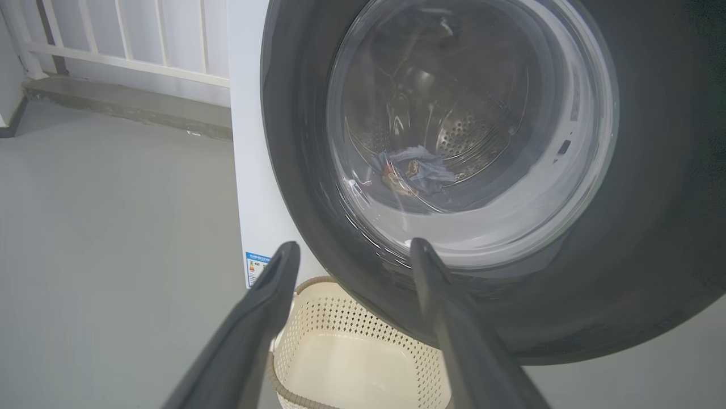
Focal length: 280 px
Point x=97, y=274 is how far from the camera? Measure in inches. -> approx. 21.3 inches
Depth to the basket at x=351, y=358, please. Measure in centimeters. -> approx. 51.8 centimeters
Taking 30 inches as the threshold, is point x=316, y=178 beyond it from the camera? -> no
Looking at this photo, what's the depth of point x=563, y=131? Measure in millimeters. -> approx. 364 millimeters
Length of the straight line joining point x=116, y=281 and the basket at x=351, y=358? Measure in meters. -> approx. 0.498 meters
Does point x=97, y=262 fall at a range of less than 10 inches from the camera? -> no
